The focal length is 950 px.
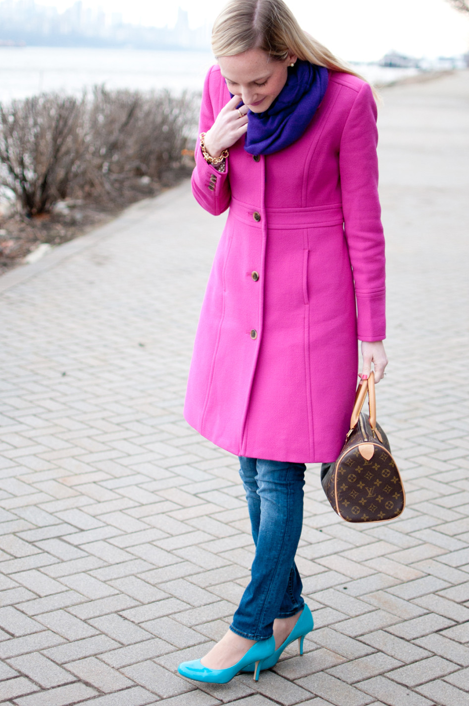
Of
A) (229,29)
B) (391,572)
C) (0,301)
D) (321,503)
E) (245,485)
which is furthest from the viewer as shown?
(0,301)

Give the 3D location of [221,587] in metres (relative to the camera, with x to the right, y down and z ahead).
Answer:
(-0.04, 0.81, 3.29)

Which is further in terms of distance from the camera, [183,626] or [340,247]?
[183,626]

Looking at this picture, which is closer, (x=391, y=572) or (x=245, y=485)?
(x=245, y=485)

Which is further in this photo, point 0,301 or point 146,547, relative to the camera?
point 0,301

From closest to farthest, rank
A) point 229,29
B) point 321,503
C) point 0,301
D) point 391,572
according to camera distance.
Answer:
point 229,29 → point 391,572 → point 321,503 → point 0,301

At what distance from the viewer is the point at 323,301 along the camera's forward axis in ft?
8.27

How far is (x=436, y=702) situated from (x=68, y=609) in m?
1.21

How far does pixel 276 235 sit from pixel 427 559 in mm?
1630

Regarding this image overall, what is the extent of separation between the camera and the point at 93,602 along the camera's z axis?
10.4ft

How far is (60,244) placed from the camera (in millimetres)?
9918

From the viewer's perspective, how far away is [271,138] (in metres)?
2.36

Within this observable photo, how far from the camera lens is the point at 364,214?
8.01 feet

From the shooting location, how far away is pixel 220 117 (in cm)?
245

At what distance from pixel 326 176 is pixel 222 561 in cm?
163

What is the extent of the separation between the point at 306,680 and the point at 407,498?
1.50m

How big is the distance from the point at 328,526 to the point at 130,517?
0.80 metres

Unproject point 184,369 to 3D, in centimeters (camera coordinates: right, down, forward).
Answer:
(-31, 10, 590)

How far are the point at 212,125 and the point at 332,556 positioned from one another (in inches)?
69.9

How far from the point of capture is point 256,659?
107 inches

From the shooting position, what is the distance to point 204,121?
263 cm

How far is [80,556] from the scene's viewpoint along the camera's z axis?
3.50 meters

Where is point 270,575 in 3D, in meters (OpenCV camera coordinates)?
(0.10, 0.61, 2.62)
